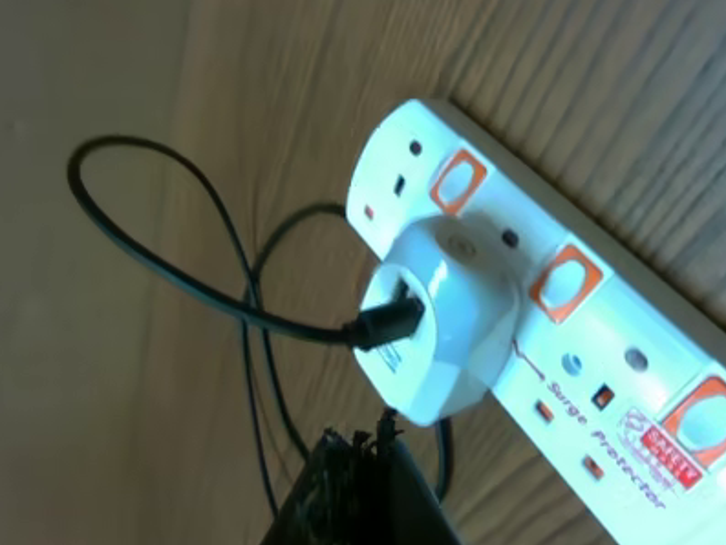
**Question:** The spot at pixel <383, 83> is less than 130 mm from camera, true? Format: JSON
**Answer:** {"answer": false}

**Question:** Which sits in front relative to the camera, the spot at pixel <33, 496> or the spot at pixel <653, 357>? Format: JSON
**Answer:** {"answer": "spot at pixel <653, 357>"}

**Question:** How far does the spot at pixel <628, 258> lie from the point of view of this shot? (in mm) Roughly is fine. Format: JSON
**Answer:** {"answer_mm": 189}

